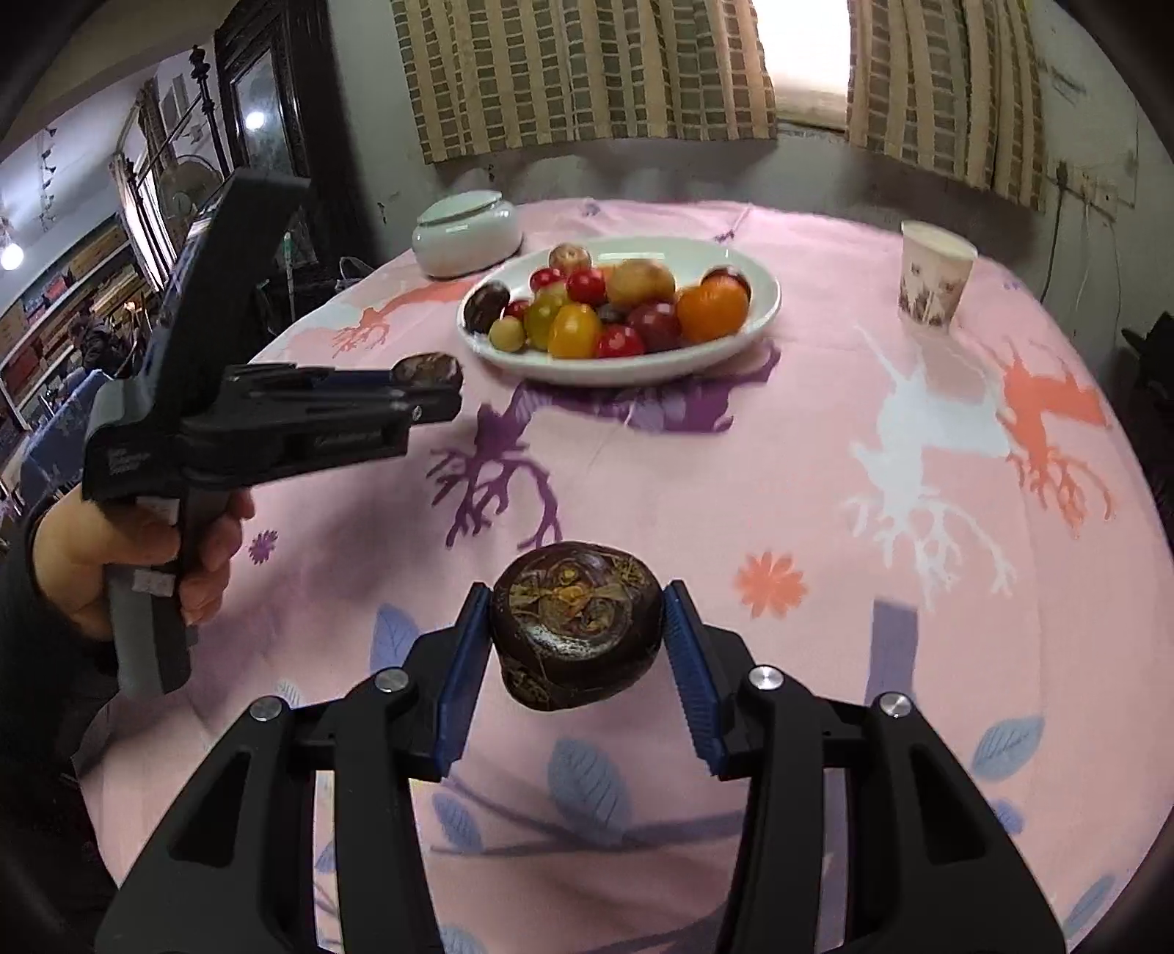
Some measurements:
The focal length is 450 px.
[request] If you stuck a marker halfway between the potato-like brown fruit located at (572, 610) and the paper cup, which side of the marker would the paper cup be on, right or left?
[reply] right
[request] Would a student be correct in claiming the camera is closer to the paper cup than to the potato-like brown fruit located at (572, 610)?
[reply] no
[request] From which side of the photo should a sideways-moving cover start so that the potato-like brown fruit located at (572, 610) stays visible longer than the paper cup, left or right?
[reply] right
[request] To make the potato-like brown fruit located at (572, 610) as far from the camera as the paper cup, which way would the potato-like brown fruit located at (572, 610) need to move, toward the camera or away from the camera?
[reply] away from the camera
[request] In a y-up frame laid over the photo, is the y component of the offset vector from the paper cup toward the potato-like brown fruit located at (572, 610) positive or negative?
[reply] negative
